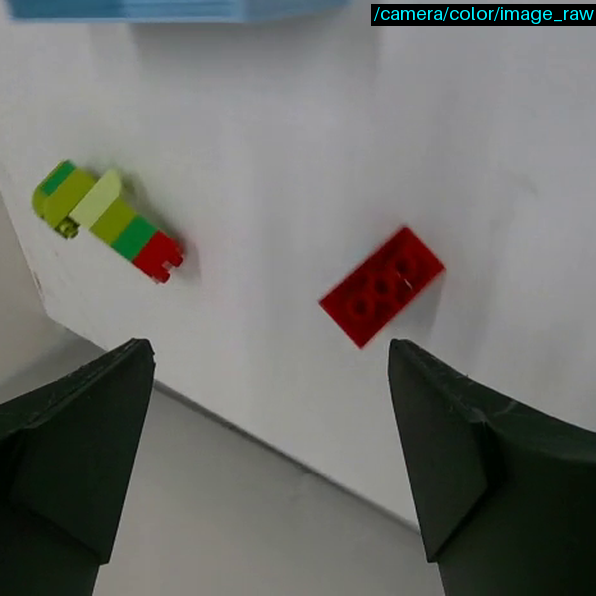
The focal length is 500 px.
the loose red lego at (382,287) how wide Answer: The real width of the loose red lego at (382,287) is roughly 3.1 cm.
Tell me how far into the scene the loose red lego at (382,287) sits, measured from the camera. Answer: The range from the camera to the loose red lego at (382,287) is 25.2 cm.
